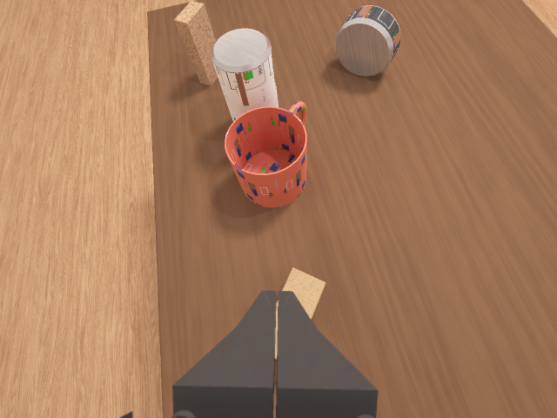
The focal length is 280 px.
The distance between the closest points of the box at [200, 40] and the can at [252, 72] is 76 mm.
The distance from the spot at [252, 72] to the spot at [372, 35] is 183 mm.
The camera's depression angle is 66 deg.
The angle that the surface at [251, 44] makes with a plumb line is 90 deg.
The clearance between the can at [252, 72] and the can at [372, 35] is 118 mm.
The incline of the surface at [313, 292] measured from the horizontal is 0 deg.
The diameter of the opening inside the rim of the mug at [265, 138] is 85 mm.
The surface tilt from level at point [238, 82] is 90 deg.
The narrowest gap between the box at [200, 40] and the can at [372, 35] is 173 mm.
